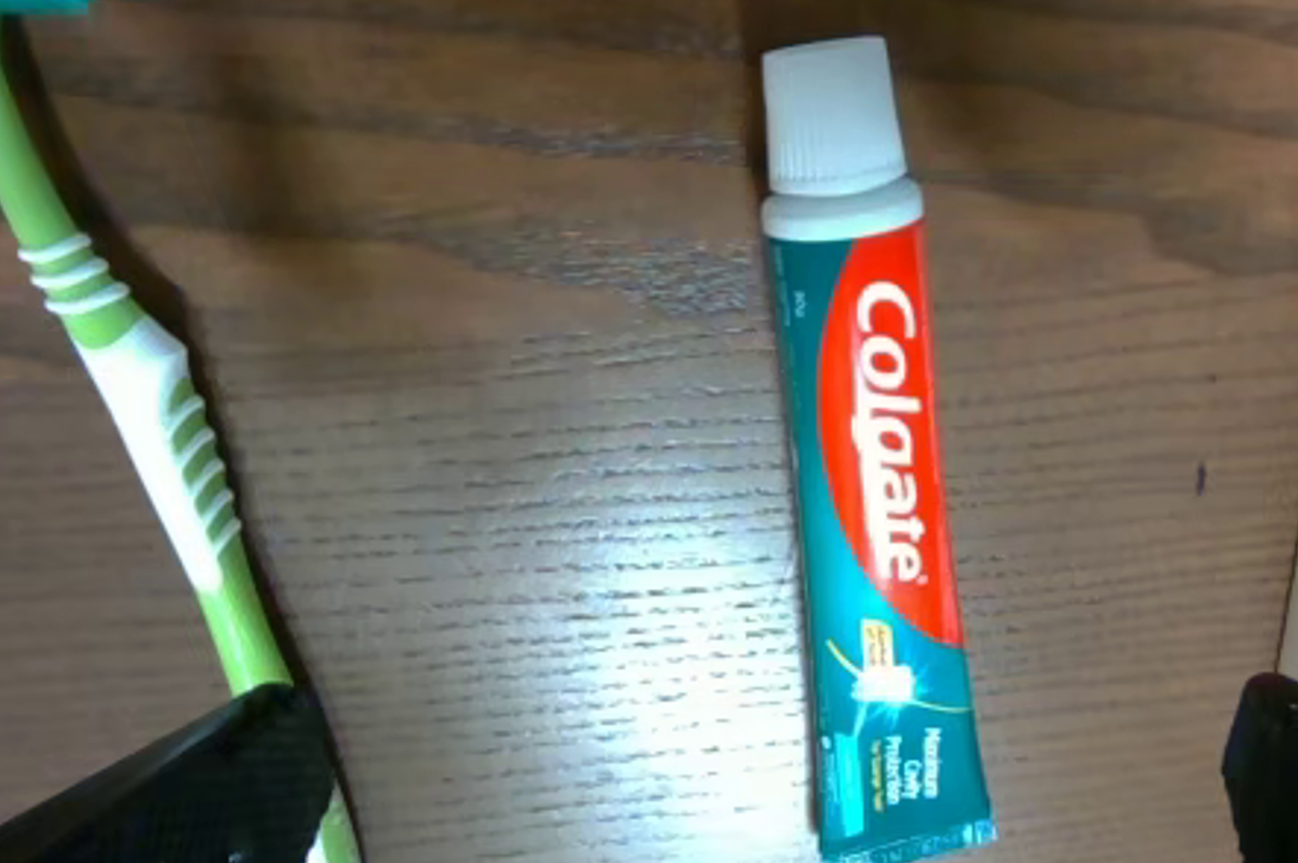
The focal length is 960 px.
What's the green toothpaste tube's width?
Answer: 2.0 cm
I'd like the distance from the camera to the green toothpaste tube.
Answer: 17.0 cm
